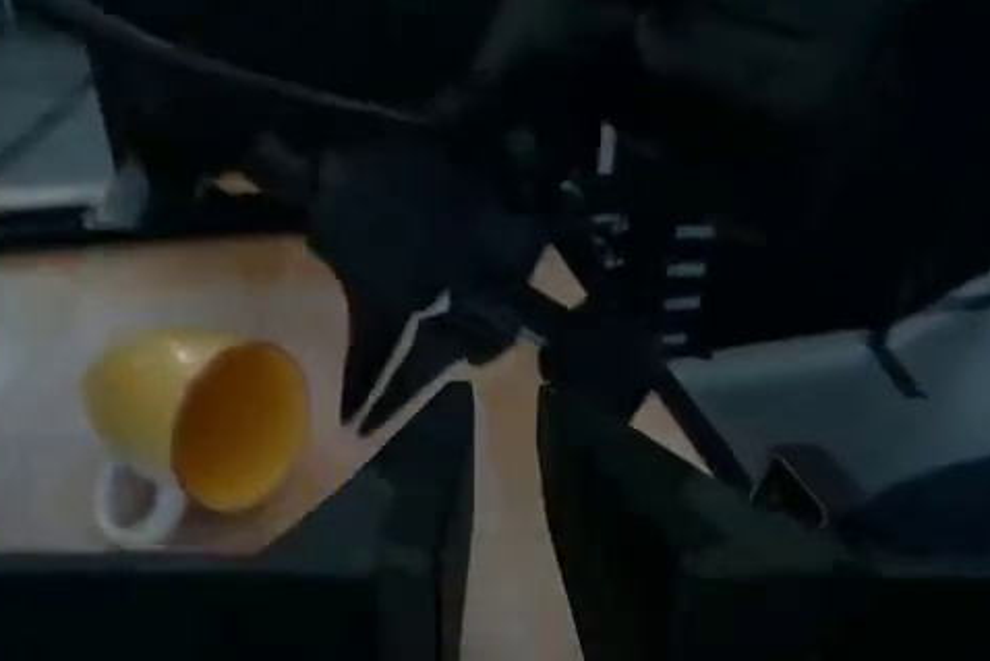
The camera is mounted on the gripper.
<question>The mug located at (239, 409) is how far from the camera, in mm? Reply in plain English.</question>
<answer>The z-distance from the camera to the mug located at (239, 409) is 367 mm.</answer>
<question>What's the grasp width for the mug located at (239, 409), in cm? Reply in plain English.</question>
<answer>The real width of the mug located at (239, 409) is roughly 10.1 cm.</answer>
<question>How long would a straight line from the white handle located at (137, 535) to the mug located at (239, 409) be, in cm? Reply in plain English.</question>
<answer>Going straight from the white handle located at (137, 535) to the mug located at (239, 409) covers 7.8 cm.</answer>
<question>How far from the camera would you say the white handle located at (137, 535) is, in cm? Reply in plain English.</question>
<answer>The white handle located at (137, 535) has a depth from the camera of 32.9 cm.</answer>
